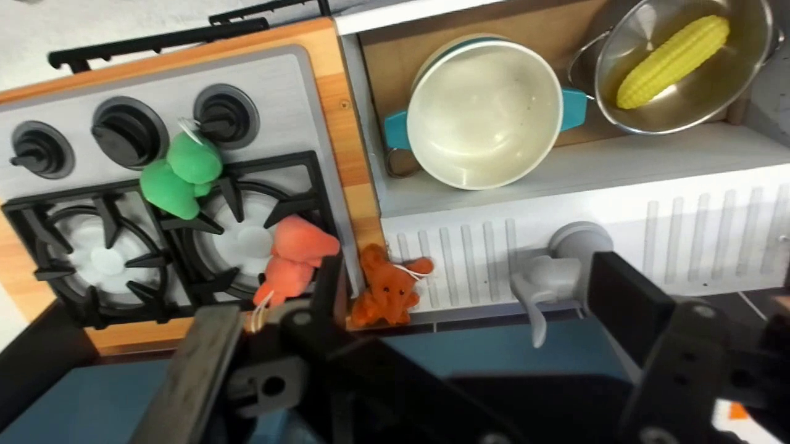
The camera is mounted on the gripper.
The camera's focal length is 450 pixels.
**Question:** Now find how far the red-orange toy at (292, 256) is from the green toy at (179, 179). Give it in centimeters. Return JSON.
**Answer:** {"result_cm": 9.7}

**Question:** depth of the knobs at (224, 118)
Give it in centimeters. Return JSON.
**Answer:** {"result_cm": 32.3}

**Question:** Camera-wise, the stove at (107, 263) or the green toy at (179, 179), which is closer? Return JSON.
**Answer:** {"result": "green toy"}

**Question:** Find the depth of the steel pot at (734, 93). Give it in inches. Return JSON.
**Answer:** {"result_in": 14.1}

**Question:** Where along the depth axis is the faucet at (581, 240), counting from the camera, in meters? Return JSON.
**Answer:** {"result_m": 0.359}

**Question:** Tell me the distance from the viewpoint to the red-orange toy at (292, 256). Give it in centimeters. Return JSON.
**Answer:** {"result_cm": 33.7}

